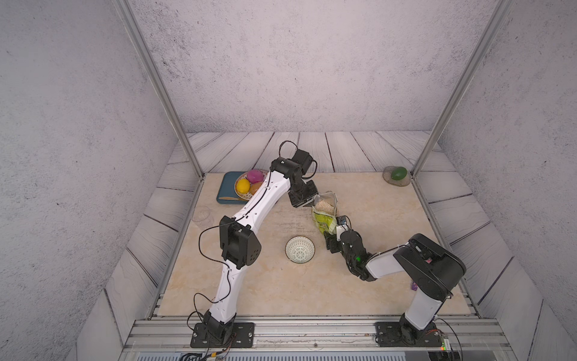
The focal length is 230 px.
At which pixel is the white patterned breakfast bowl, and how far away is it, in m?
(299, 249), 0.940 m
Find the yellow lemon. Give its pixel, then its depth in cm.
(243, 185), 111.2 cm
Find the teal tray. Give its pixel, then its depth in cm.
(226, 188), 116.0 cm
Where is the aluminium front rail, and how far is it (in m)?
(289, 338), 0.744 m
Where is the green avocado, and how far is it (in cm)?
(399, 173), 118.1 cm
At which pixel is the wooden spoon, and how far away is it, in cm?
(222, 197), 112.9 cm
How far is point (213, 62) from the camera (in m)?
0.85
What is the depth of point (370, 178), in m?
1.22
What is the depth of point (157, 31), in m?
0.77
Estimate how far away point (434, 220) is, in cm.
109.5
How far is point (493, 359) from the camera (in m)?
0.71
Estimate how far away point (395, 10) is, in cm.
73.5
